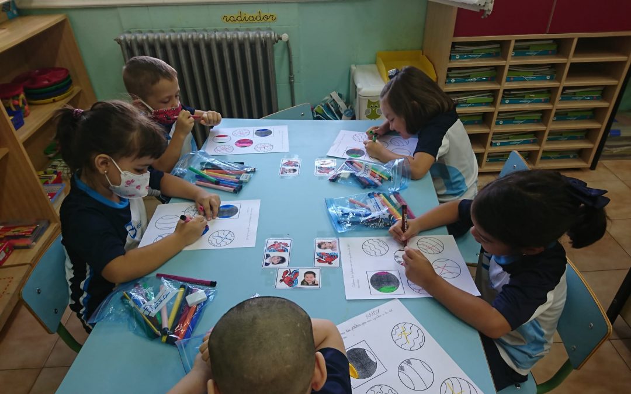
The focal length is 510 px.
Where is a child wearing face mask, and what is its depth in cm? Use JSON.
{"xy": [116, 201], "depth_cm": 124.6}
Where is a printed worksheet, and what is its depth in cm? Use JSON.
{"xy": [398, 355], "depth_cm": 91.3}
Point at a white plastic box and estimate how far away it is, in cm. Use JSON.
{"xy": [366, 91], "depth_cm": 223.3}
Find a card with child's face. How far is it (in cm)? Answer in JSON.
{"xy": [298, 278], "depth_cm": 106.6}
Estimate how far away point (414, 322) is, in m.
0.97
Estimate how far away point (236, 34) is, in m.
2.33
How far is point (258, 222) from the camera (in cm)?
122.9
